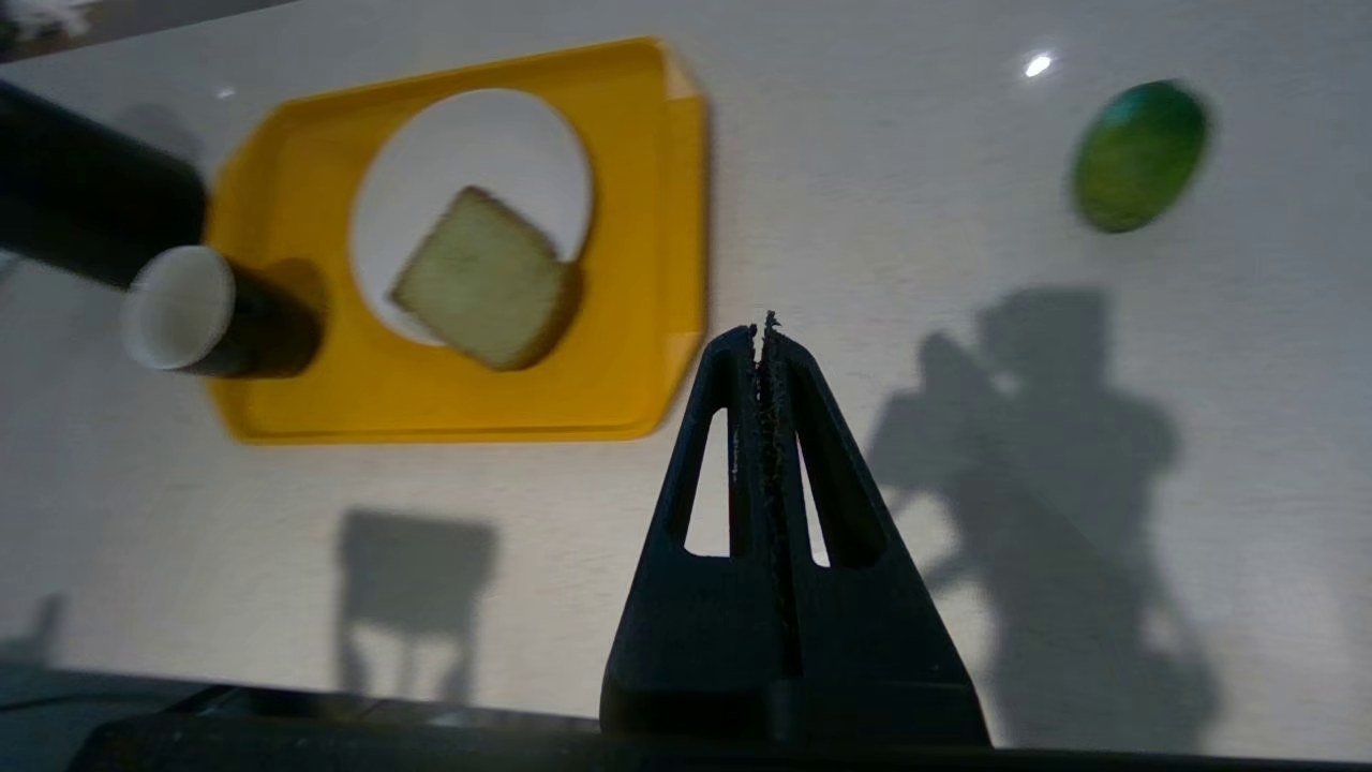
To grasp the dark glossy mug at pixel 240,346, the gripper must open about 8.1cm.
The distance from the camera to the dark glossy mug at pixel 240,346 is 48.9cm.
Measured from the camera, the pale green bread at pixel 488,287 is 48.5cm away.
